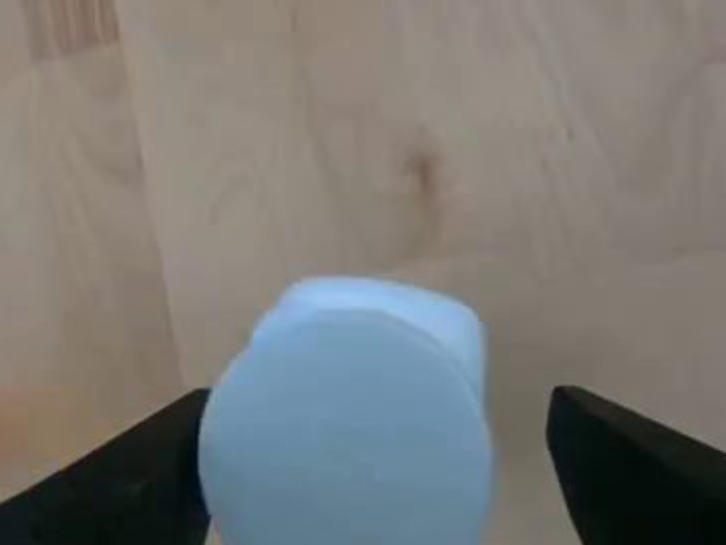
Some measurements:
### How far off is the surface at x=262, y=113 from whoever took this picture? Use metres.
0.170

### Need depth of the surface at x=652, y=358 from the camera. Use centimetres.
15.7

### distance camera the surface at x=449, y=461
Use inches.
3.1

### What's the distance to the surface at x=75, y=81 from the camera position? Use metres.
0.176

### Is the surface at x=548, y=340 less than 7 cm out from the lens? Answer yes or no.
No

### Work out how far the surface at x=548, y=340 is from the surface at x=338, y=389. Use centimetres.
9.4

